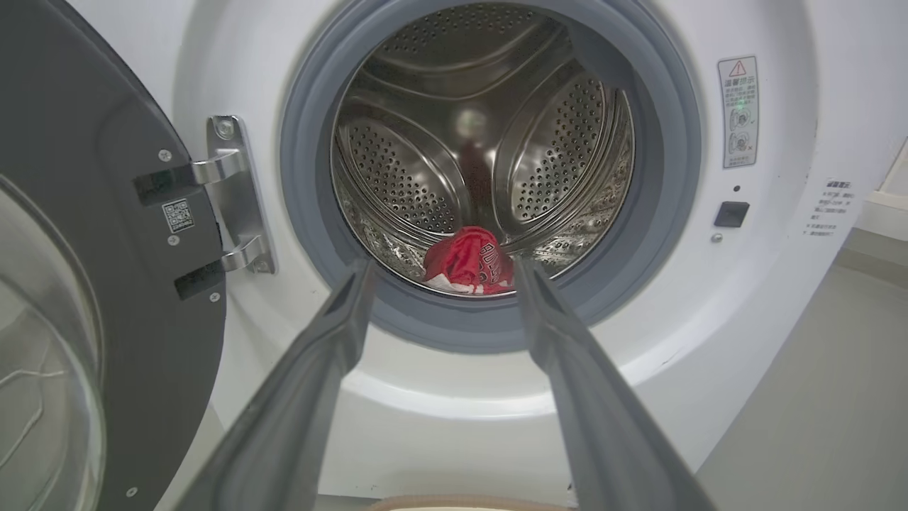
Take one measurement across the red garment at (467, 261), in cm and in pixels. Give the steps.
Actual size ~ 8.6 cm
Endpoints: (467, 293), (469, 226)
Apparent size = sqrt((469 - 467)**2 + (293 - 226)**2) = 67 px
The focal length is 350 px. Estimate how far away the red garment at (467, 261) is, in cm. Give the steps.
Distance = focal length * actual size / apparent size = 350 * 8.6 / 67 = 44.9 cm
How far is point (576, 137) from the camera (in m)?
0.639
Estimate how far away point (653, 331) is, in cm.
35.0
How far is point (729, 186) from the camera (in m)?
0.274
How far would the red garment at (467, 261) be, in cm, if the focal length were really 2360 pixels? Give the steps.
Distance = focal length * actual size / apparent size = 2360 * 8.6 / 67 = 302.9 cm
